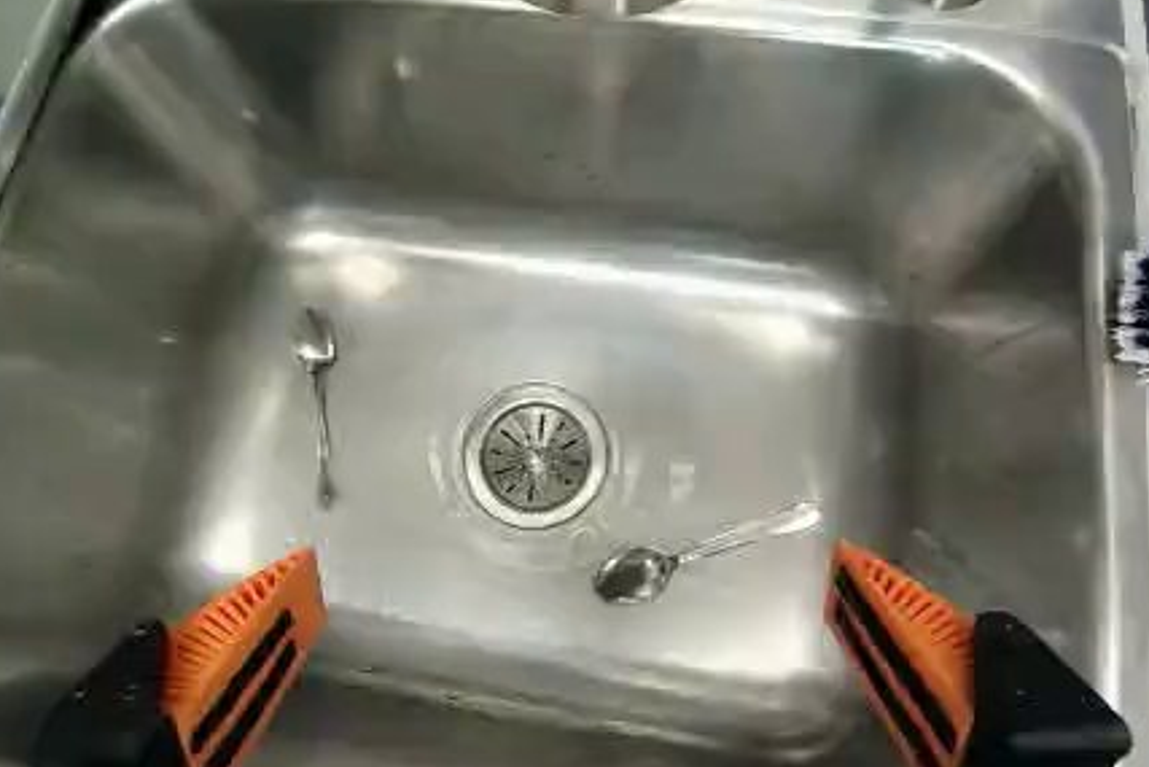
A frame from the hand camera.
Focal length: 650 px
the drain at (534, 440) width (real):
10.7cm
